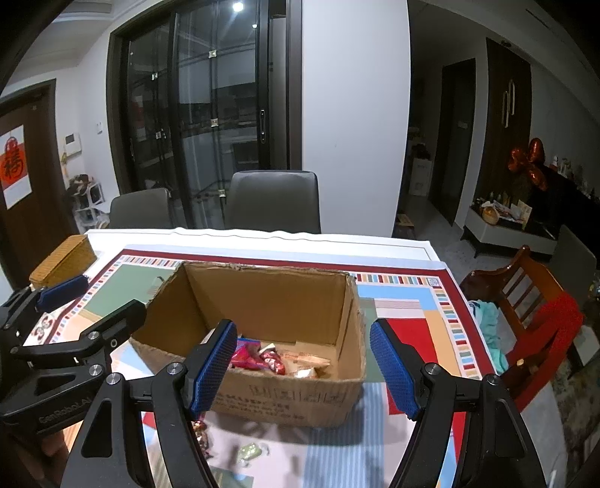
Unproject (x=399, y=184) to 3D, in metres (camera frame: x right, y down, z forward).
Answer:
(0.573, -0.440, 1.251)

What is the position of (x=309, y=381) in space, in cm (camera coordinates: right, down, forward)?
(0.5, 9.2, 15.7)

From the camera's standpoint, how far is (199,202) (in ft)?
5.33

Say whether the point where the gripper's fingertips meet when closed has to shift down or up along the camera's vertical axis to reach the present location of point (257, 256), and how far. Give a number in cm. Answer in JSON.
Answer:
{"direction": "up", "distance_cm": 4.2}

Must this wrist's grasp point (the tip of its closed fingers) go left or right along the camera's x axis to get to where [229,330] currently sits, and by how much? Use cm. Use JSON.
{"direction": "left", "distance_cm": 3.7}

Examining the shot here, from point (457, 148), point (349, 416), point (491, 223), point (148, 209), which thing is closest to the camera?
point (349, 416)

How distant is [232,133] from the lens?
1285mm

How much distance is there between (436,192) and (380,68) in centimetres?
250.2

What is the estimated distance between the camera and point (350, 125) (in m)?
1.09

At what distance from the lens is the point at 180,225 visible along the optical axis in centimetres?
178.0

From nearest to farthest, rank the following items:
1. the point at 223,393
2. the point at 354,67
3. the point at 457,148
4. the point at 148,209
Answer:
1. the point at 223,393
2. the point at 148,209
3. the point at 354,67
4. the point at 457,148

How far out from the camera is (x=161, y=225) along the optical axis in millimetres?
787

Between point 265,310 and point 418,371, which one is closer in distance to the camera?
point 418,371

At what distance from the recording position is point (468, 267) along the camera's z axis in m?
1.70

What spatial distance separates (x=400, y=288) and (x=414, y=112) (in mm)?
3714

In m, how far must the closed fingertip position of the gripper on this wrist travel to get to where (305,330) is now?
0.22

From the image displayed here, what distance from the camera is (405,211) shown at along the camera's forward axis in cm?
264.9

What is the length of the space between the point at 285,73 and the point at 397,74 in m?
0.63

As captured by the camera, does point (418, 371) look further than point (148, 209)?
No

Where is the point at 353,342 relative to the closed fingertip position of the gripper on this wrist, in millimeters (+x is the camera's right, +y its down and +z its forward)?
(51, 50, 96)

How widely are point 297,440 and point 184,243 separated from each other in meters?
0.59

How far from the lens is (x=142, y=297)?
43.3 centimetres

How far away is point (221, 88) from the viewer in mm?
1101

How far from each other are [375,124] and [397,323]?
43.77 inches

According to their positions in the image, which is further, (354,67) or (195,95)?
(195,95)

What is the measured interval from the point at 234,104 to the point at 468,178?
7.756 ft

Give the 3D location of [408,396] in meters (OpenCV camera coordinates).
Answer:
(0.038, 0.050, 0.067)
